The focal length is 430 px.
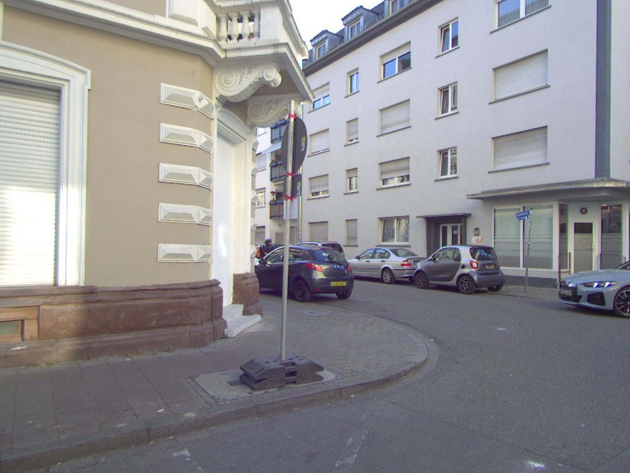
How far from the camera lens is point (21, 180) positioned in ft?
17.1

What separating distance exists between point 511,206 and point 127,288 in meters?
15.3

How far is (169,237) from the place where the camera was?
599 cm

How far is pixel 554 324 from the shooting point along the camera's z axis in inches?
324

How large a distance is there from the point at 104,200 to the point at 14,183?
1.03m

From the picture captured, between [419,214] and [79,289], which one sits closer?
[79,289]

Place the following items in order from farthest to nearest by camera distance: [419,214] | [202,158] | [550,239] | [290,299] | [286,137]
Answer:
[419,214] → [550,239] → [290,299] → [202,158] → [286,137]

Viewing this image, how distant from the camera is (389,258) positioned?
17.2 meters

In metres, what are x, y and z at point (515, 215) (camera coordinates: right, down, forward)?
(6.64, -0.66, 14.45)

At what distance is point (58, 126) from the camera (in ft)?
17.2

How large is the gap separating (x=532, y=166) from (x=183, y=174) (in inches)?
562

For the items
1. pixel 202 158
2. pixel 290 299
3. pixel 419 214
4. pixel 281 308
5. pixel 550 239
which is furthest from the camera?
pixel 419 214

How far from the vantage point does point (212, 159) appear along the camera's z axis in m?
6.78

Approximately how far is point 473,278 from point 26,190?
12.3 metres

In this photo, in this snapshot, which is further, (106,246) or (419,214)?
(419,214)

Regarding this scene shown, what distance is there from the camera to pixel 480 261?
13.9 metres

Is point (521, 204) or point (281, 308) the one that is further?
point (521, 204)

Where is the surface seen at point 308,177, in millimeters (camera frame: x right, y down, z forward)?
(-433, -3713, 28196)

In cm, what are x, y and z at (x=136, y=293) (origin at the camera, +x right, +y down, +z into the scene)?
(-238, 73, 561)

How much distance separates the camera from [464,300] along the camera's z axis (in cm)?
1126

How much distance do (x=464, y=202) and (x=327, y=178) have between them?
32.0 ft

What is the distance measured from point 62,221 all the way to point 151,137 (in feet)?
5.16

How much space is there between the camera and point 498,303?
1062 centimetres
